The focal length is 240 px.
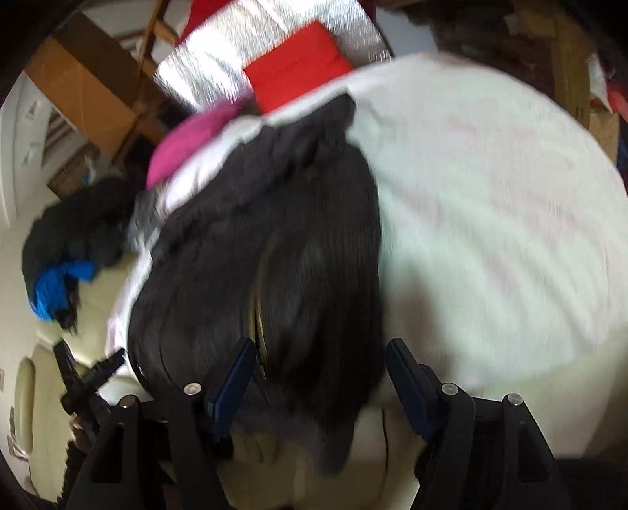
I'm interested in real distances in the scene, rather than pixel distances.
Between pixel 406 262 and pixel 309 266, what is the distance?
6.3 cm

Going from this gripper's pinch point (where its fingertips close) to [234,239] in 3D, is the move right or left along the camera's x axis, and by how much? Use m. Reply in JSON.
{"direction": "left", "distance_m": 0.091}

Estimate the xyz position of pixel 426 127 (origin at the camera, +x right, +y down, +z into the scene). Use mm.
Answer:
(122, -166, 213)

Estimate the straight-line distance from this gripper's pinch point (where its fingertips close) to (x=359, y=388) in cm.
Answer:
4.2

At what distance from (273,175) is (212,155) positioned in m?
0.541

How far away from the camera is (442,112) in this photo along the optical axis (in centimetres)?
21.3

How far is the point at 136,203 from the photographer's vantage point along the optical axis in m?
0.749

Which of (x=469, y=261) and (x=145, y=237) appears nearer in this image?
(x=469, y=261)

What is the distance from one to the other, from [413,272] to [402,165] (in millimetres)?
117

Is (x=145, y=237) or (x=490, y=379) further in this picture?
(x=145, y=237)

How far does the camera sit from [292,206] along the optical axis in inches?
8.61

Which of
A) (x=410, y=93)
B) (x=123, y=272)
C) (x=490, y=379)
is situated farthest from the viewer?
(x=123, y=272)

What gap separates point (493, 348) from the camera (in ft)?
0.359

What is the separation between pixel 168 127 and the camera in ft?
2.851

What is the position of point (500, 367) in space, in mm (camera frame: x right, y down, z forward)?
(105, 53, 102)

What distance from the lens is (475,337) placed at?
11.7 cm

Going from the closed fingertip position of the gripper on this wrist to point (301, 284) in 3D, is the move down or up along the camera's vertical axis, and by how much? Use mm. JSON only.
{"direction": "up", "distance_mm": 31}

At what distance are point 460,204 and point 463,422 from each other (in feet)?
0.494

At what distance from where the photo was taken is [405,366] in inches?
3.45

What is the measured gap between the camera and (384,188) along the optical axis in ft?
0.661

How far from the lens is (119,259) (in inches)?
28.44

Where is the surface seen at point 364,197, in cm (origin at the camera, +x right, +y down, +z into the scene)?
(3.4, -5.6, 16.5)

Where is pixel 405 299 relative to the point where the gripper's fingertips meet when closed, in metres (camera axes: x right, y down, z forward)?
(0.054, -0.022, 0.015)

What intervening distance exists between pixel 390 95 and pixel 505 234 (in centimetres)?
32.2

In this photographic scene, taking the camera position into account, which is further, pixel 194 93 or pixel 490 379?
pixel 194 93

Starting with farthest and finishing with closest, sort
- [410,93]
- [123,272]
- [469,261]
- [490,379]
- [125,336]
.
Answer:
[123,272]
[125,336]
[410,93]
[469,261]
[490,379]

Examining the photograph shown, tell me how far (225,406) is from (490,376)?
5.34 inches
